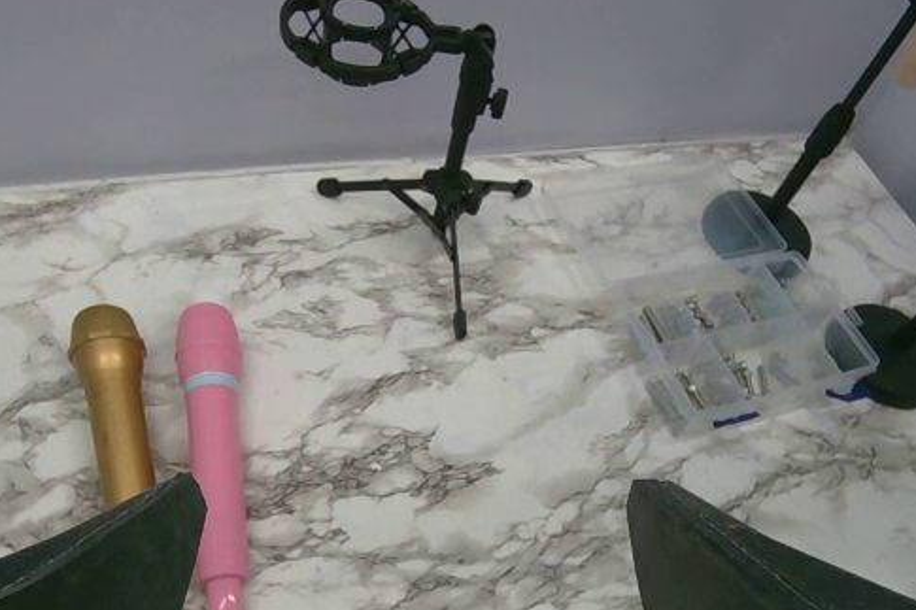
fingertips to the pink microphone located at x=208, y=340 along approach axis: 0.279 m
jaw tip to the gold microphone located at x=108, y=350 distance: 0.410 m
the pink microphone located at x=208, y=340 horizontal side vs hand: left
